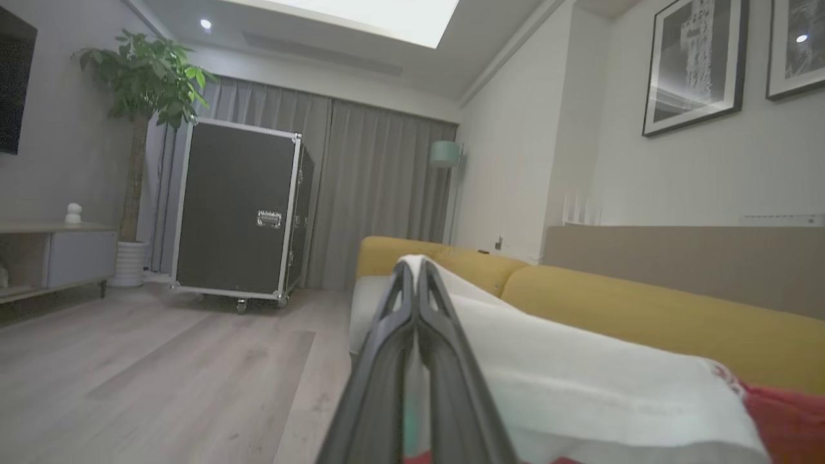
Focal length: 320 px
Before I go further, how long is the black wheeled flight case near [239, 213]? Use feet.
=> Approx. 4 ft
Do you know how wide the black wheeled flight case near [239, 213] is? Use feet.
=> Approx. 2 ft
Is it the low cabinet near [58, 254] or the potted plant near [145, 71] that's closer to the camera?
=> The low cabinet
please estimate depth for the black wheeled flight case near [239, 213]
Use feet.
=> Approx. 7 ft
